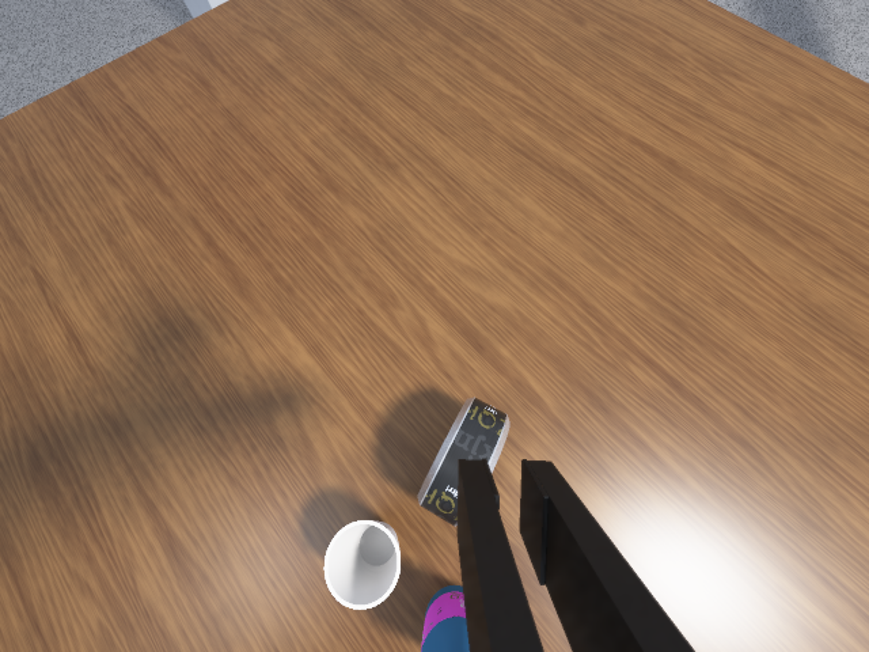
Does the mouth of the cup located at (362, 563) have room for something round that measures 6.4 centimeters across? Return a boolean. False
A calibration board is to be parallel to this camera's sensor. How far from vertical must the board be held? Roughly 70 degrees
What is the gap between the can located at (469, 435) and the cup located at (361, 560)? Roughly 2.4 centimeters
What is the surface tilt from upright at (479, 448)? Roughly 79 degrees
